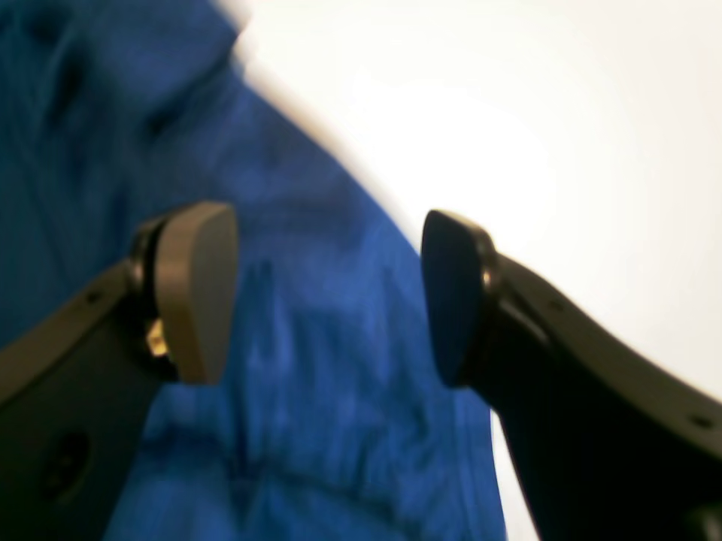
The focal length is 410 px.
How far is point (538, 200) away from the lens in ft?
0.913

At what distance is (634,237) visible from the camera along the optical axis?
29.6 cm

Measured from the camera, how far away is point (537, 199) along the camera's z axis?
0.278 meters

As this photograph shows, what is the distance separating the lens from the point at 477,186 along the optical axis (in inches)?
10.57
